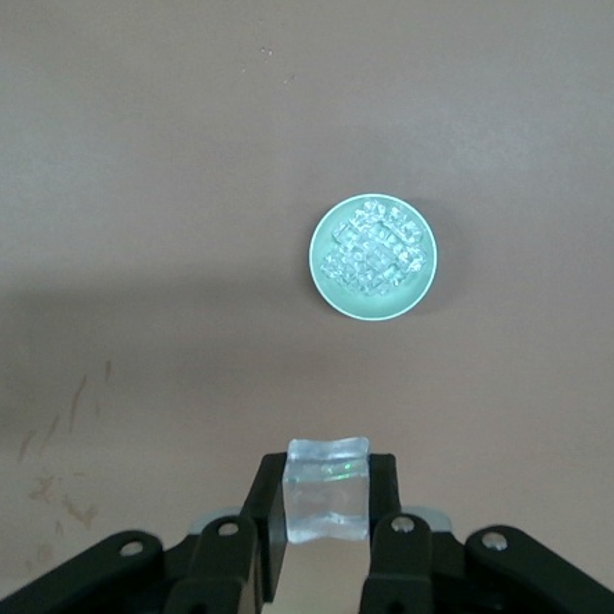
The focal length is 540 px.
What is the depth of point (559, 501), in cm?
65.6
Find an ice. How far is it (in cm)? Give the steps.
Location: (327, 471)
Edges: (326, 441), (326, 537)
Size in pixels = 537 - 441 = 96 px
True size ≈ 2.7 cm
Distance = focal length · true size / size in pixels = 540 · 2.7 / 96 = 15.2 cm
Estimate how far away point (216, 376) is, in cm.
64.9
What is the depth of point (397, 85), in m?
0.58
